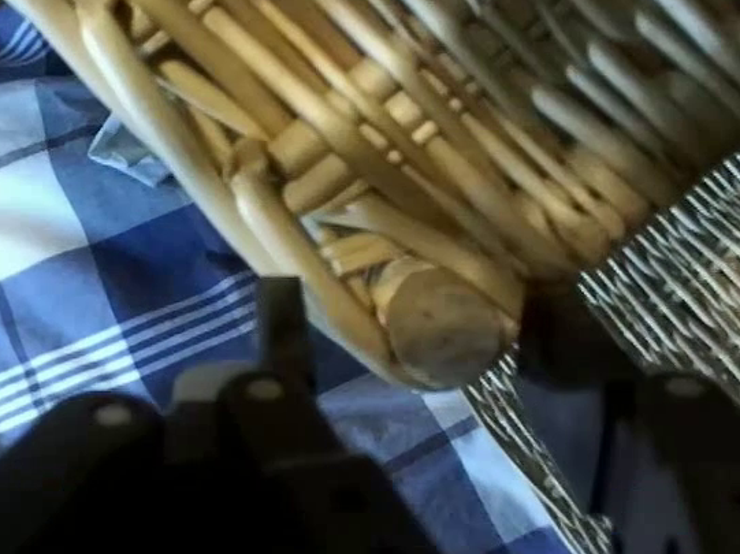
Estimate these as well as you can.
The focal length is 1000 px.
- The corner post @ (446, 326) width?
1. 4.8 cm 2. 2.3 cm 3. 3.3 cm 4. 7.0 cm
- 2
